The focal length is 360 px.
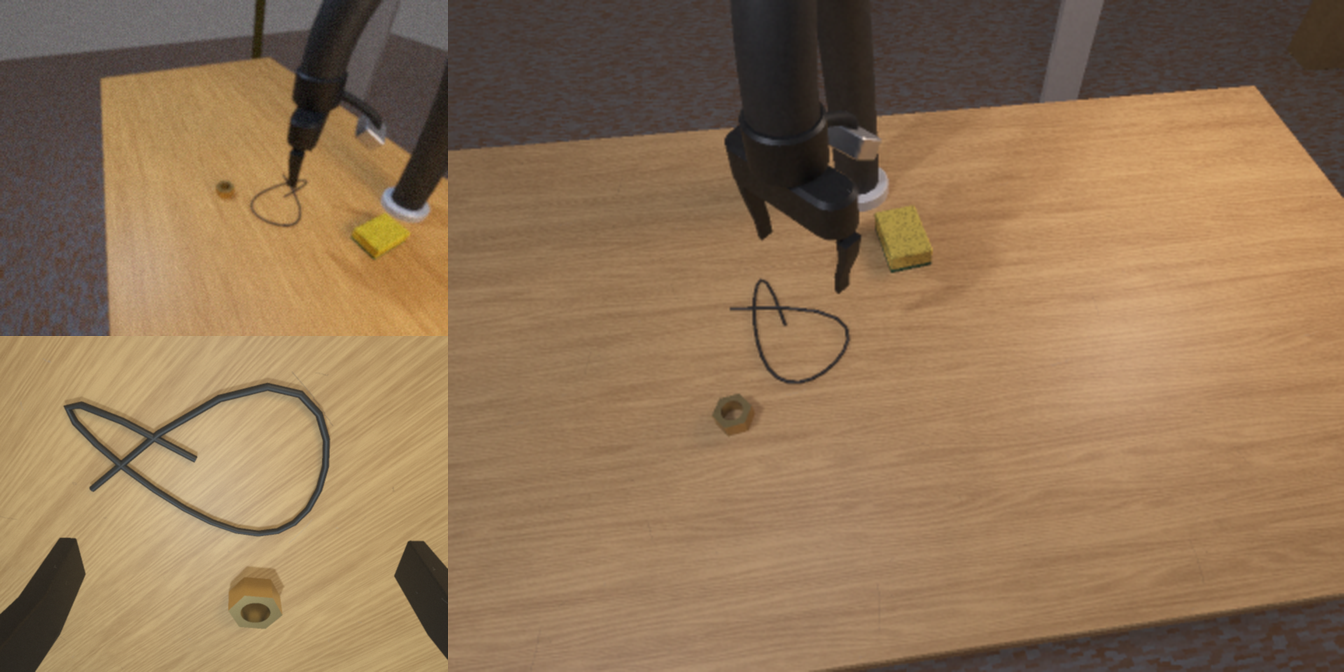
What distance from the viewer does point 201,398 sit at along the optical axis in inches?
8.44

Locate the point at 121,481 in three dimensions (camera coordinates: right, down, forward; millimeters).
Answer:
(-71, -15, 248)

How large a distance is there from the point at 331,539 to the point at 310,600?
2.69 inches

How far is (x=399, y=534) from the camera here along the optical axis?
10.51 inches

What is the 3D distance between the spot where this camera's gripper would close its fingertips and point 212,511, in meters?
0.14

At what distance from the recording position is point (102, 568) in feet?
0.97

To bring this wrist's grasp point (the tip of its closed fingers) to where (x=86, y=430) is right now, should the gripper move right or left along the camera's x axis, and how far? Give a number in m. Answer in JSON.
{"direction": "left", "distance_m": 0.093}

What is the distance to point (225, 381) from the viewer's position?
20.8 cm

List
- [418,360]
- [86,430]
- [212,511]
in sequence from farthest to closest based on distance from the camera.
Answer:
1. [212,511]
2. [86,430]
3. [418,360]

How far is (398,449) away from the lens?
0.23m

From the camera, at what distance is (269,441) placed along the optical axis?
0.749 ft

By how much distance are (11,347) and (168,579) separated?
7.70 inches

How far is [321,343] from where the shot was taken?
0.20 m

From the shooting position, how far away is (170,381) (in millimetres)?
209

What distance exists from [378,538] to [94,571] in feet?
0.75

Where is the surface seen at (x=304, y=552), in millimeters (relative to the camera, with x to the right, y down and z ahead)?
(63, 38, 279)

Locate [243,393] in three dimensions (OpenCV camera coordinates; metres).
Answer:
(0.012, -0.064, 0.207)

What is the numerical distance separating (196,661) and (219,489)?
20.9 centimetres

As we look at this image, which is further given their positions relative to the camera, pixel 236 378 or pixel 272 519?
pixel 272 519

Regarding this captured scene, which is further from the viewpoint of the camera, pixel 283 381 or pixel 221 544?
pixel 221 544

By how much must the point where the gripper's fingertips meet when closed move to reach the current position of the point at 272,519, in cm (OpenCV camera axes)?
(2.9, -0.7, 14.0)

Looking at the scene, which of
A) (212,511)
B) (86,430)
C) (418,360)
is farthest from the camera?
(212,511)

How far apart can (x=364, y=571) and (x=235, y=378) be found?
0.19m

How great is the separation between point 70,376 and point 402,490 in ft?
0.74

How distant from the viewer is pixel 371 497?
249 millimetres
